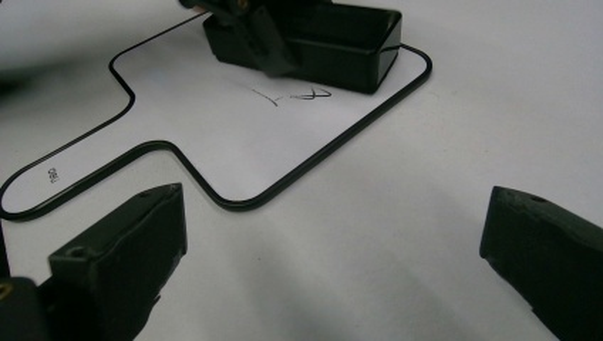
The range offset of the surface at column 66, row 43 beyond the surface at column 145, row 91 is 75 mm.
From the surface at column 313, row 56 to the surface at column 66, row 43 it is 265 mm.
Comparing the surface at column 519, row 31 and the surface at column 165, row 155, the more distant object is the surface at column 519, row 31.
In this image, the depth of the surface at column 313, row 56 is roughly 184 mm.
Between the surface at column 381, row 84 and the surface at column 108, row 16, the distance is 302 mm.
